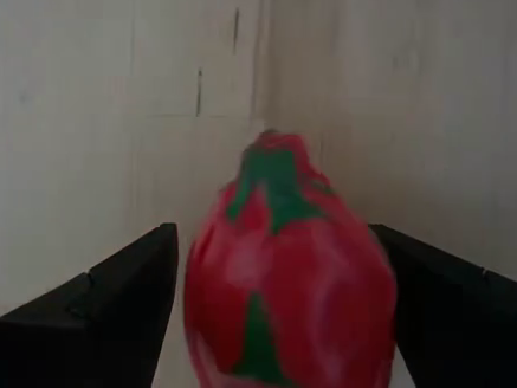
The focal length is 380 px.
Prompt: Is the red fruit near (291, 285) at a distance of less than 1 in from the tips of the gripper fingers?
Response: No

